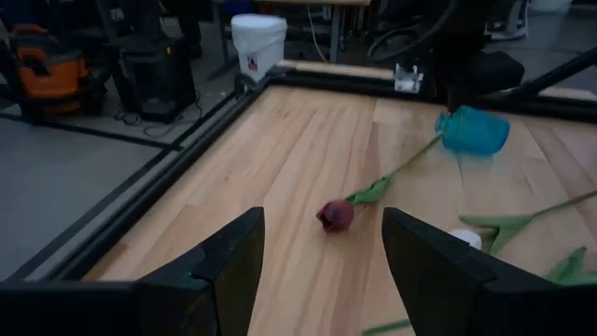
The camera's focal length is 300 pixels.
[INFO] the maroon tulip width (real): 1.6 inches.
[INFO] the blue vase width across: 2.8 inches.
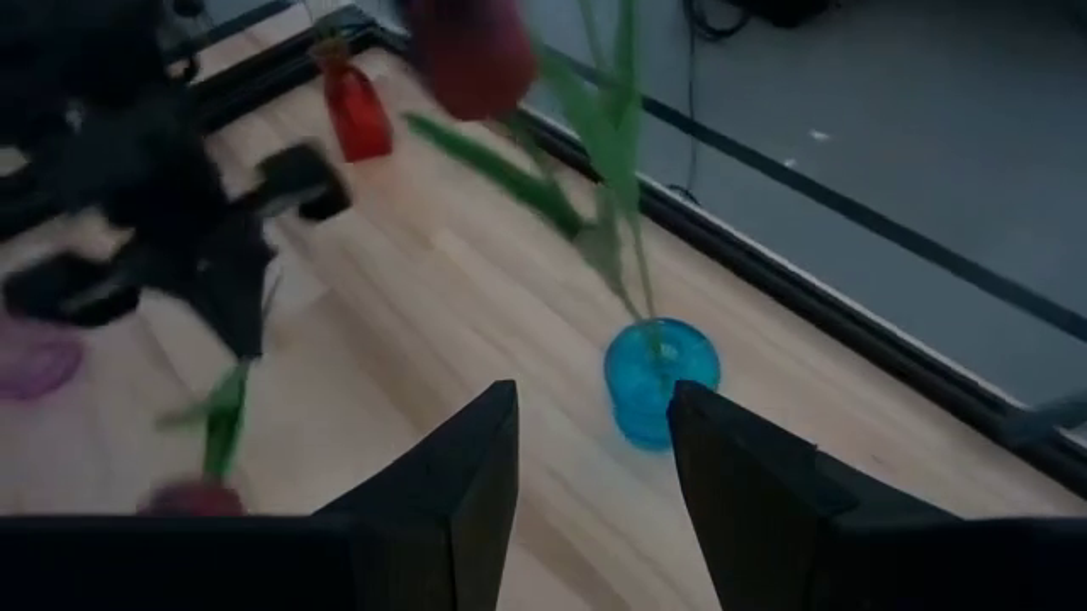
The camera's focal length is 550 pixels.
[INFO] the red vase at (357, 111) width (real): 1.9 inches.
